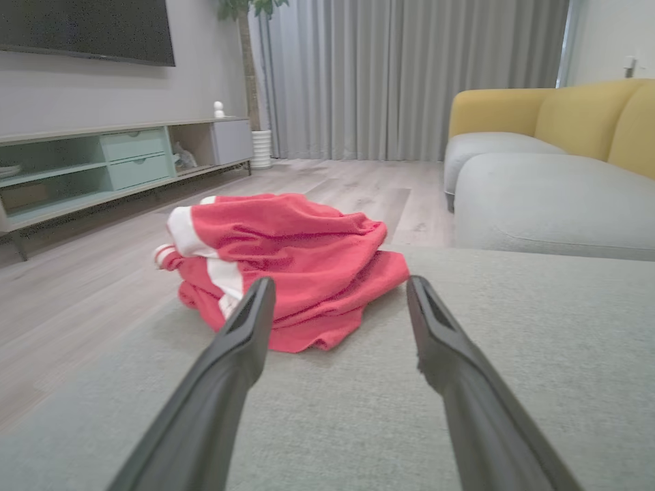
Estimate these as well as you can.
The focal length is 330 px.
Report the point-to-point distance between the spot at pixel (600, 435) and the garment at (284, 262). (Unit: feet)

Around 0.9 ft.

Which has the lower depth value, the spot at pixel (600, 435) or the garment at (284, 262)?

The spot at pixel (600, 435) is the nearer one.

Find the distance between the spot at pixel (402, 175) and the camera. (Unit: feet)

Roughly 9.5 ft.

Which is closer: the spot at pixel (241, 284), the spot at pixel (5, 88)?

That's the spot at pixel (241, 284).

